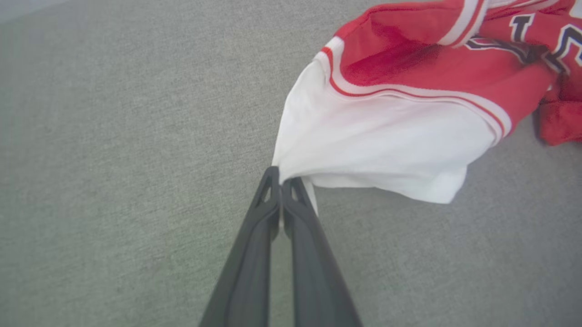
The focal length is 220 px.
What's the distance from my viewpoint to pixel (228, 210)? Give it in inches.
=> 5.7
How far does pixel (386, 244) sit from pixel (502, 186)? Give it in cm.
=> 10.2
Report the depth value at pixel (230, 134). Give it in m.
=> 0.164
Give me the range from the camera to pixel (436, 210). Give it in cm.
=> 15.0
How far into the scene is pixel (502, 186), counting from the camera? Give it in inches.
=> 6.2
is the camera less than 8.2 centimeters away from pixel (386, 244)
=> No.
